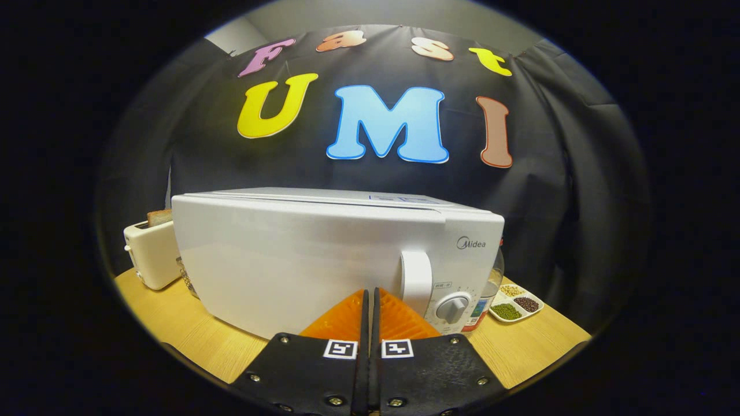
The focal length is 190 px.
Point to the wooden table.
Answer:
(173, 323)

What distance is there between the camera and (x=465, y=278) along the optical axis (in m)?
0.15

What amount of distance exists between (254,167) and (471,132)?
2.264 ft

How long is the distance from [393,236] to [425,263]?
3.3 centimetres

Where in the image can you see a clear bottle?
[489, 289]

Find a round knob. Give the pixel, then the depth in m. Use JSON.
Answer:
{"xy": [452, 308], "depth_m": 0.150}

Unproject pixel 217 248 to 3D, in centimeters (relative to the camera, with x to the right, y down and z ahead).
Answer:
(-15.7, 3.8, 13.7)

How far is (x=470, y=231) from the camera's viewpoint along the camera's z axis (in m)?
0.14

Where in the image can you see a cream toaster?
[151, 254]

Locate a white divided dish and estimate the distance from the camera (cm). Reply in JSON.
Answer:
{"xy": [516, 304], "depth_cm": 27.0}

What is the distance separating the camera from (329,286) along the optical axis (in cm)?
14.4

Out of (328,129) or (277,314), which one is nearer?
(277,314)

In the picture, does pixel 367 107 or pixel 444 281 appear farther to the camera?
pixel 367 107

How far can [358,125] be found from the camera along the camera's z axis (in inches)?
18.66

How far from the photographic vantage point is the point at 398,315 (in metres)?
0.10

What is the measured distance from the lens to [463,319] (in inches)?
6.56

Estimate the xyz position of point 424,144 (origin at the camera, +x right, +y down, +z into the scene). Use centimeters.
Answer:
(13.5, -22.4, 47.7)

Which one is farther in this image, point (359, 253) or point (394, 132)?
point (394, 132)

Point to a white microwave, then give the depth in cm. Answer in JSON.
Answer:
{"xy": [300, 254], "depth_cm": 13.8}

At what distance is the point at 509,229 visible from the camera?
1.679 feet

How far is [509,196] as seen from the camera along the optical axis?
0.50m

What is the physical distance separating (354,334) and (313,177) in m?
0.50

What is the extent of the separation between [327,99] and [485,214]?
574mm
